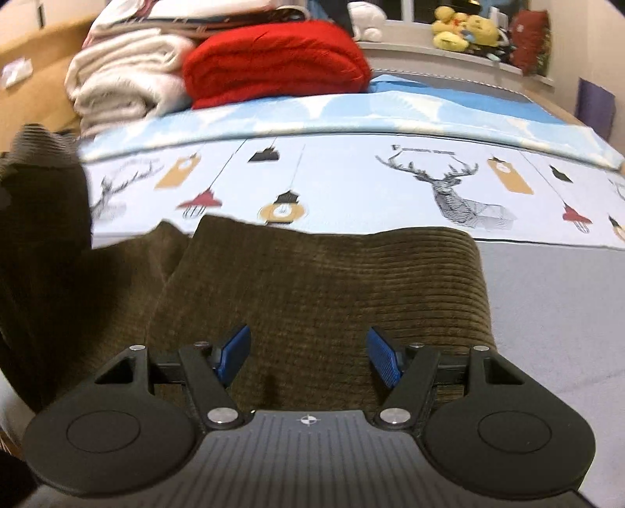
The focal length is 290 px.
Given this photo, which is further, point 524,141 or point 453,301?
point 524,141

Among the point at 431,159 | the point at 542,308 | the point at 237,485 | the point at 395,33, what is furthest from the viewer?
the point at 395,33

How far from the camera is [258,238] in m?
0.244

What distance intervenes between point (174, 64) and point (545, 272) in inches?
42.14

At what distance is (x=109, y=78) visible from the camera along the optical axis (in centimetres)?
68.7

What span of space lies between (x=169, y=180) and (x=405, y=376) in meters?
0.525

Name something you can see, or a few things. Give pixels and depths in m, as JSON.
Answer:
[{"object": "folded red blanket", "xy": [273, 58], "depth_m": 0.657}]

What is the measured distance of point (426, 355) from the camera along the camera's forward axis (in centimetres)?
8.6

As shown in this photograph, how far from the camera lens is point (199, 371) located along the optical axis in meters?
0.077

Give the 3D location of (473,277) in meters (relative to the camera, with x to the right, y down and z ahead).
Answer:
(0.122, 0.010, 0.194)

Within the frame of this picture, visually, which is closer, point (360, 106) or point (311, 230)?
point (311, 230)

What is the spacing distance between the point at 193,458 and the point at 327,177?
1.379ft

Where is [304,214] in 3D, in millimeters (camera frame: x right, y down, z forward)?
(-6, -62, 365)

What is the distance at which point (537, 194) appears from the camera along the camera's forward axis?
0.366 meters

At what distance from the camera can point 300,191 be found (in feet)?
1.326

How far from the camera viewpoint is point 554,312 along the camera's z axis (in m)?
0.222

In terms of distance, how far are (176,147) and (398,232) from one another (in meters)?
0.576

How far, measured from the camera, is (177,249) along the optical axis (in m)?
0.263
